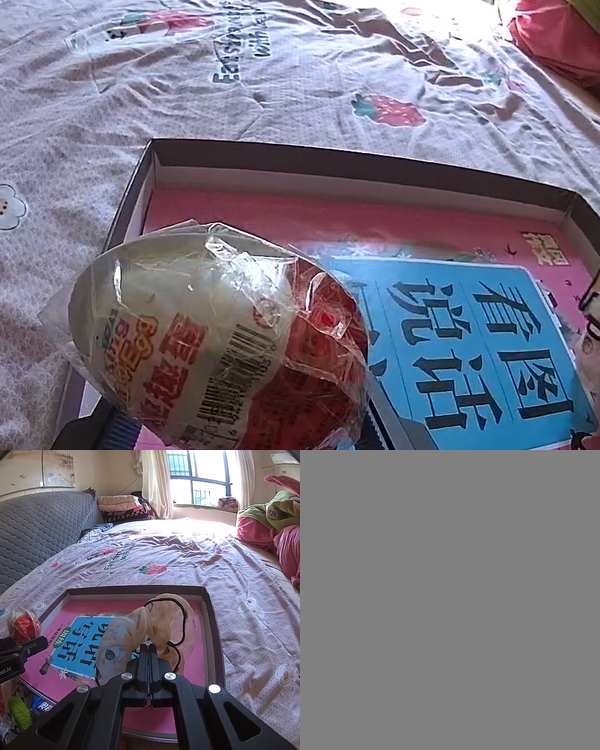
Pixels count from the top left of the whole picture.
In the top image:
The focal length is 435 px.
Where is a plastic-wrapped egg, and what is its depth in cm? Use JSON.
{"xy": [221, 349], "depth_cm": 7.8}
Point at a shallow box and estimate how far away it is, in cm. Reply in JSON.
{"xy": [366, 162], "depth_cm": 24.7}
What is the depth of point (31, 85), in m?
0.304
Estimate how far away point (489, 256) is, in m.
0.233
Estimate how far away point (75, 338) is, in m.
0.086
